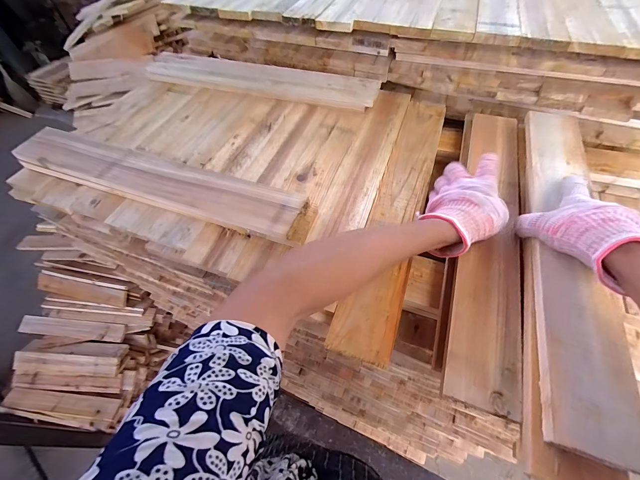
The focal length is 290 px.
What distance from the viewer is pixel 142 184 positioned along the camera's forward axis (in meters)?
0.417

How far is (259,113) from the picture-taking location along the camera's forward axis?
56.3 centimetres

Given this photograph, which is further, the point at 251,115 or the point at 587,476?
the point at 251,115

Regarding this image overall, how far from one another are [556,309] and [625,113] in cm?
45.1

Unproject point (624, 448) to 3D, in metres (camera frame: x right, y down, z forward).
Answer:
(0.244, 0.168, 0.231)

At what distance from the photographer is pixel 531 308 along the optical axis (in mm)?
318

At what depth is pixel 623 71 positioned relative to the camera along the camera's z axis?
18.10 inches

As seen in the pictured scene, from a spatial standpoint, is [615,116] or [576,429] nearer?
[576,429]

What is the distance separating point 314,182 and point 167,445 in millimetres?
371

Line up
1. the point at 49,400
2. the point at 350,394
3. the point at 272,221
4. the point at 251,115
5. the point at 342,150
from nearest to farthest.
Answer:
the point at 272,221, the point at 342,150, the point at 251,115, the point at 350,394, the point at 49,400

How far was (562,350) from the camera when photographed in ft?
0.898

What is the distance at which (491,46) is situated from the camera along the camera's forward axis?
0.499 metres

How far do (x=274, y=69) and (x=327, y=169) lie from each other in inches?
11.05

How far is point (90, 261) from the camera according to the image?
117.3cm

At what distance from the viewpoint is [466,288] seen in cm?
34.9

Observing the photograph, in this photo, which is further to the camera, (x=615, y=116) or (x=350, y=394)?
(x=350, y=394)

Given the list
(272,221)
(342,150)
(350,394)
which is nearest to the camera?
(272,221)

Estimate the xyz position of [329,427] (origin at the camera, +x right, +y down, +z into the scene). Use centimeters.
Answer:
(4.0, 79.1, 121.6)

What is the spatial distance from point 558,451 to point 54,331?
1584 millimetres

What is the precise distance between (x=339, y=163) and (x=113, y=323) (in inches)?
47.19

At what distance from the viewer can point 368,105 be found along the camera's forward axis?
21.42 inches

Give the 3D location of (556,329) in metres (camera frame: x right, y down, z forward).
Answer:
(0.234, 0.088, 0.284)

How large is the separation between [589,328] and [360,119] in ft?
1.480
